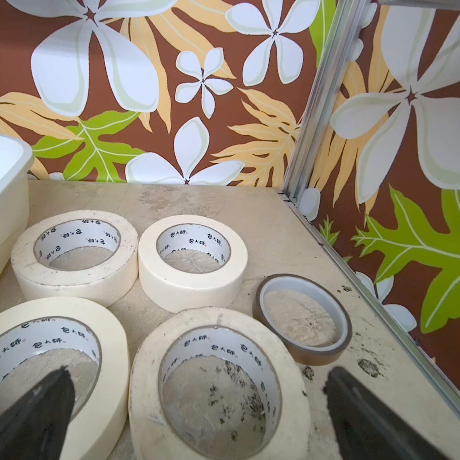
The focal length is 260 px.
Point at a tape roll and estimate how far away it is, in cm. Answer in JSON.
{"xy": [84, 228], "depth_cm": 30.2}
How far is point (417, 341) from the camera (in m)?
0.320
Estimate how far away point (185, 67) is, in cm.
41.9
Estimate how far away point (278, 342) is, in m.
0.201
